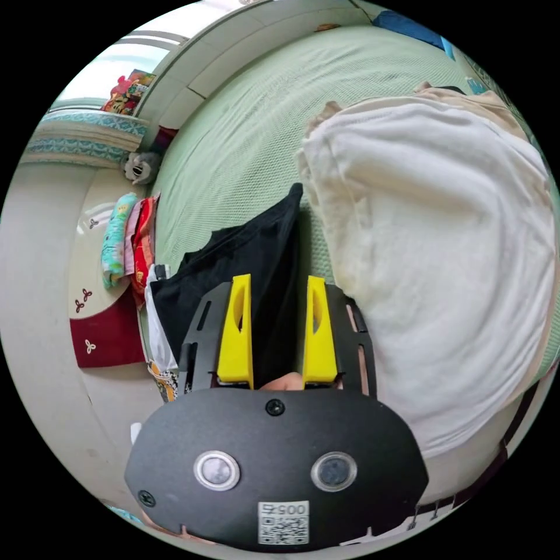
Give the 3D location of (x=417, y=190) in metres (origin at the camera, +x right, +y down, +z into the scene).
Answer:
(0.101, -0.070, 0.085)

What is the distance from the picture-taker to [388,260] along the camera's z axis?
0.117 m

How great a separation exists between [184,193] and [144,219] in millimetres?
542

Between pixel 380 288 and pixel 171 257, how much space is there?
80.8cm

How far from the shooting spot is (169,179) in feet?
2.659

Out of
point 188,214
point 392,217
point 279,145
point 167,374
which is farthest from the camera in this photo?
point 167,374

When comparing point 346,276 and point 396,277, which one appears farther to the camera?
point 346,276

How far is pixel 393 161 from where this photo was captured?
0.288ft

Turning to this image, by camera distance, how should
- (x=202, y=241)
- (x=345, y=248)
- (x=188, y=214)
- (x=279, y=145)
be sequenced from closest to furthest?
(x=345, y=248), (x=279, y=145), (x=202, y=241), (x=188, y=214)

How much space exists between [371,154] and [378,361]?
0.598 feet

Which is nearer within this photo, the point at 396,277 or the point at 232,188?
the point at 396,277

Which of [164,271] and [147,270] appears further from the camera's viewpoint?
[147,270]

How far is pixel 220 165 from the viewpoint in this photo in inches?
17.93

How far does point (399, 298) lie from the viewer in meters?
0.115

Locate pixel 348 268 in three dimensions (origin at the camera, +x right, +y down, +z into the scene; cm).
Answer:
(6.2, -1.5, 14.6)

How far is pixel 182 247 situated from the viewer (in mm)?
576

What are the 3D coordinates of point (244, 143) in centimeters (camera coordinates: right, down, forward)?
(-12.0, -44.1, 39.5)

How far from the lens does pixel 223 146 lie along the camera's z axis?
46.3 centimetres

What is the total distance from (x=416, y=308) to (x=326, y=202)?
12.0 cm

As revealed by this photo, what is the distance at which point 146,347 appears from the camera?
39.62 inches

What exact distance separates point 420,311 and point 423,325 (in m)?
0.012

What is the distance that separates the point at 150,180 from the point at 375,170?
6.175 feet

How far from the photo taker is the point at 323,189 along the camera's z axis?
13.0 centimetres
